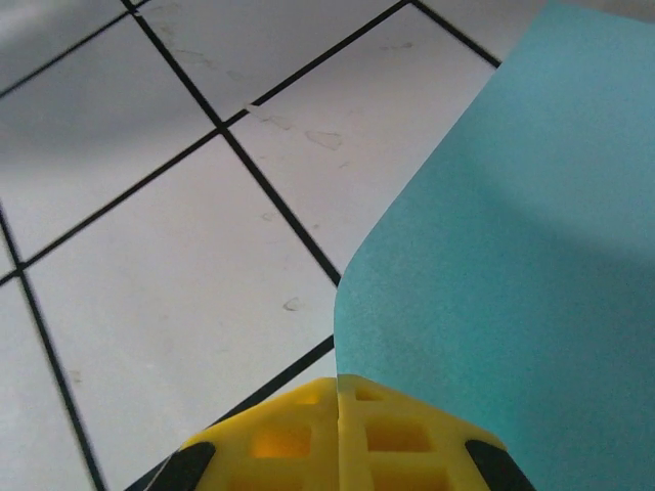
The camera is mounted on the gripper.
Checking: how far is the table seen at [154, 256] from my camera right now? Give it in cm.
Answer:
Approximately 15.4 centimeters
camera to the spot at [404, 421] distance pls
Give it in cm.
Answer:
Approximately 7.0 centimeters
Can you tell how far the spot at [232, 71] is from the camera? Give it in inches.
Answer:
Approximately 7.1 inches
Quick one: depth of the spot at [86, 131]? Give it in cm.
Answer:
Approximately 18.4 centimeters
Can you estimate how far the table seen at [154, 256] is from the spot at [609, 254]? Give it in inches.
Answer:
Approximately 6.1 inches
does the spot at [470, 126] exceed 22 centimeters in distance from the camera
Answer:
No
